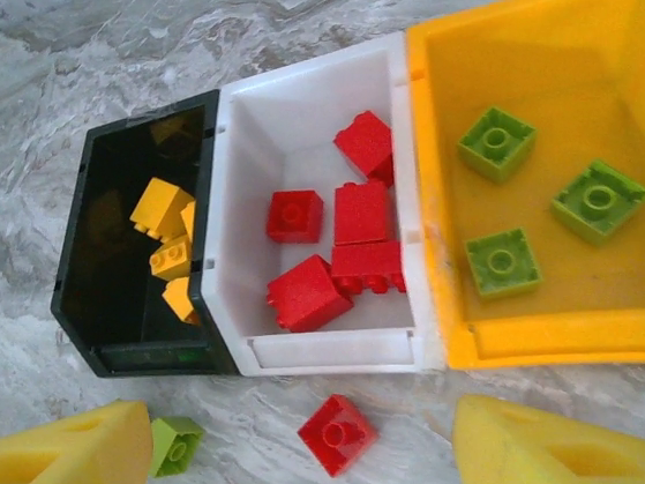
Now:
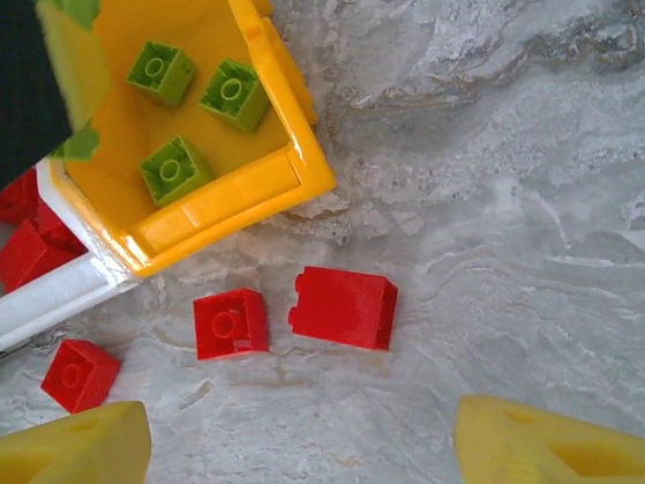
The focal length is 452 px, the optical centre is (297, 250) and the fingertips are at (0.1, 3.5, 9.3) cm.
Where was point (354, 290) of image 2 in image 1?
out of view
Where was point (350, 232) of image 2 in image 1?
out of view
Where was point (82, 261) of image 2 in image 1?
[399, 333]
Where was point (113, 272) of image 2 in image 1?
[428, 356]
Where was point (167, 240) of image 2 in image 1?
[504, 348]
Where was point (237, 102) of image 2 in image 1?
[606, 215]
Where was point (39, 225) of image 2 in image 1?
[332, 267]
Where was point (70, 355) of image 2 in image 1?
[336, 412]
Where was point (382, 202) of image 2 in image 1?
out of view
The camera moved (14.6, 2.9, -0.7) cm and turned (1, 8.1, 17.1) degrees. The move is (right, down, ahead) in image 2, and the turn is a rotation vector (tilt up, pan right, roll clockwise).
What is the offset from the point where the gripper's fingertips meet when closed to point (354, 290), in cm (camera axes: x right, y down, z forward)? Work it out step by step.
Same point in image 1: out of view, so can't triangulate
Estimated depth ≈ 19.7 cm
Right of the camera = (x - centre x) · depth / focal length = (354 - 297) · 19.7 / 452 = 2.5 cm
Down from the camera = (y - centre y) · depth / focal length = (290 - 250) · 19.7 / 452 = 1.7 cm
Offset = (right, down, depth) - fingertips = (2.5, 1.7, 19.7) - (0.1, 3.5, 9.3) = (2.4, -1.8, 10.4) cm
Would closing now pinch that exact spot? no
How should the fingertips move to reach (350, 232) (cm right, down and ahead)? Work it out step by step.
Same point in image 1: out of view, so can't triangulate
Estimated depth ≈ 23.7 cm
Right of the camera = (x - centre x) · depth / focal length = (350 - 297) · 23.7 / 452 = 2.8 cm
Down from the camera = (y - centre y) · depth / focal length = (232 - 250) · 23.7 / 452 = -0.9 cm
Offset = (right, down, depth) - fingertips = (2.8, -0.9, 23.7) - (0.1, 3.5, 9.3) = (2.7, -4.4, 14.4) cm
Would closing now pinch that exact spot? no
